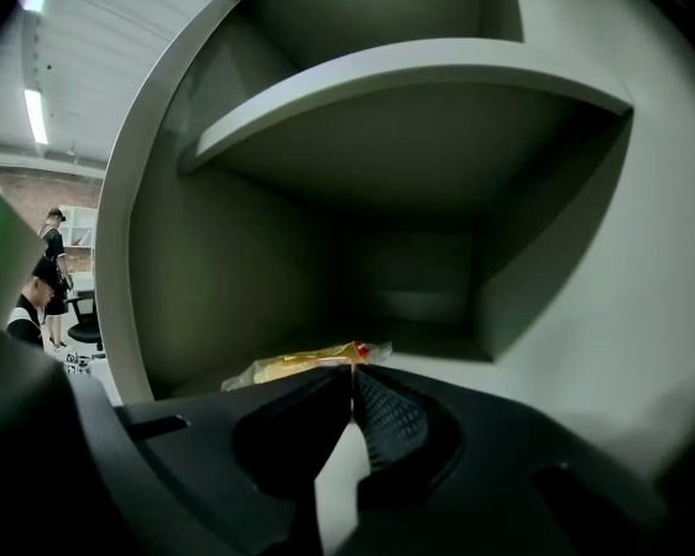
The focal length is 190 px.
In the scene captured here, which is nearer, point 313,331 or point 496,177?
point 496,177

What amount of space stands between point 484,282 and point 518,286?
0.115 metres

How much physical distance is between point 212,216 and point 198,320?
0.332 feet

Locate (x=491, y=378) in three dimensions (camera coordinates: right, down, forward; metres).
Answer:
(0.157, 0.112, 0.160)

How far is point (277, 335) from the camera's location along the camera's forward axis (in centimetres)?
26.5

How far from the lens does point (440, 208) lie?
0.777 feet

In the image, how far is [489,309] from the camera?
0.745 feet

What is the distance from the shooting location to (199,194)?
5.38 inches

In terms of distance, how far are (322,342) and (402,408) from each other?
22.4 centimetres

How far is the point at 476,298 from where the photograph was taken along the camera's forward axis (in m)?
0.288

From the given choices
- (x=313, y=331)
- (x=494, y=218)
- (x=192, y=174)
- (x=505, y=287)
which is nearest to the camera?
(x=192, y=174)

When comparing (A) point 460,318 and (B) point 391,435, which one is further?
(A) point 460,318

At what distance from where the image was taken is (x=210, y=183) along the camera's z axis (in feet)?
0.473

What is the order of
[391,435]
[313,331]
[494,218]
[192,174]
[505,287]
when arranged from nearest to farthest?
[391,435] → [192,174] → [505,287] → [494,218] → [313,331]

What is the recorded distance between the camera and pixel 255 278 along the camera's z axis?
0.216 m

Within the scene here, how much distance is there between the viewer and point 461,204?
21.3cm

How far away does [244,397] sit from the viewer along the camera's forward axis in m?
0.058

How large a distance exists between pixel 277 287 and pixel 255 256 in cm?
5.9

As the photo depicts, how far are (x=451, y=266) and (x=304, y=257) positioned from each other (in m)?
0.286

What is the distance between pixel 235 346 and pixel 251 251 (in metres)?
0.114

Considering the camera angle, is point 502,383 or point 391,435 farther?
point 502,383

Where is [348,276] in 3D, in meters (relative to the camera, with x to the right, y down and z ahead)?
(0.001, -0.004, 0.440)

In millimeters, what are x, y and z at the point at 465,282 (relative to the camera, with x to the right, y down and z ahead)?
(237, 10, 337)
